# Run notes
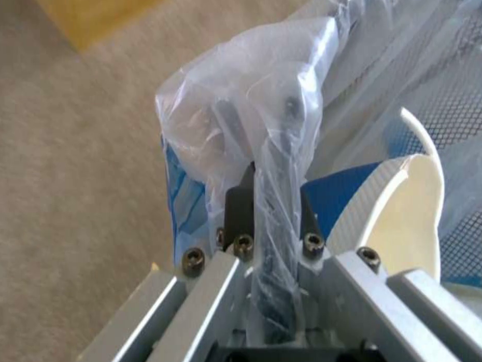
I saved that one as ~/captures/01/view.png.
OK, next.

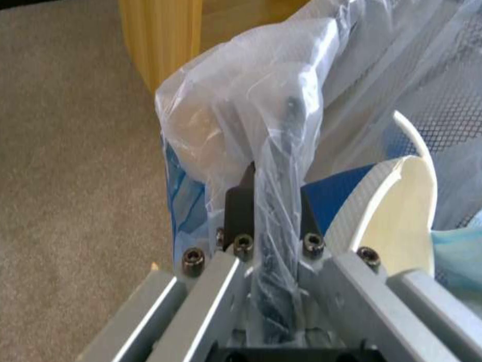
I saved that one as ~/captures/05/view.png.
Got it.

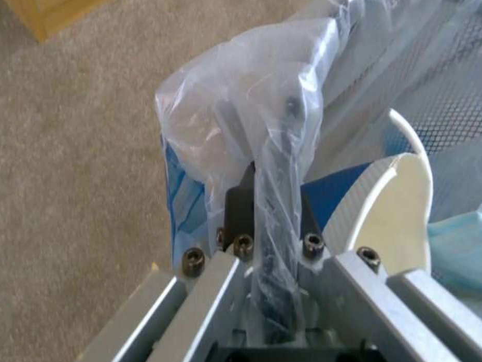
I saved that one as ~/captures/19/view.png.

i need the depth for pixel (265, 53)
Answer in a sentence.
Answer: It's about 13.4 centimeters away.
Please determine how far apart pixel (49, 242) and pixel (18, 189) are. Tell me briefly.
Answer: Best guess: 8.1 centimeters.
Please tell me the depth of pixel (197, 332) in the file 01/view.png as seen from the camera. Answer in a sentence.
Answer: I'd estimate 6.5 centimeters.
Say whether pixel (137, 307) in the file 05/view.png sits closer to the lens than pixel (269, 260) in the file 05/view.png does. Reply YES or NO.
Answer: YES
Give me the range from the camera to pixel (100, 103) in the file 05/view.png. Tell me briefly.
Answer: 65.0 centimeters or so.
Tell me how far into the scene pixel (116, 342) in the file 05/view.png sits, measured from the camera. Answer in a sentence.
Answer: I'd say 6.3 centimeters.
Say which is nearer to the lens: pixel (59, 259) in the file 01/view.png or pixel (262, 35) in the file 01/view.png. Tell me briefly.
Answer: Going with pixel (262, 35) in the file 01/view.png.
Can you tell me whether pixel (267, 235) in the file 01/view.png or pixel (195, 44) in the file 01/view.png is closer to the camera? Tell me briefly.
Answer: Pixel (267, 235) in the file 01/view.png, by the look of it.
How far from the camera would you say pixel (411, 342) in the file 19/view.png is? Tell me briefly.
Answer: Maybe 6.0 centimeters.
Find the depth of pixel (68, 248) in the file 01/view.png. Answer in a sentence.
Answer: That's 39.2 centimeters.
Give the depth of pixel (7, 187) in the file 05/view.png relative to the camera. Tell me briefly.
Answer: Around 50.8 centimeters.
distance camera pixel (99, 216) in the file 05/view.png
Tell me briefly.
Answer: Somewhere near 52.0 centimeters.
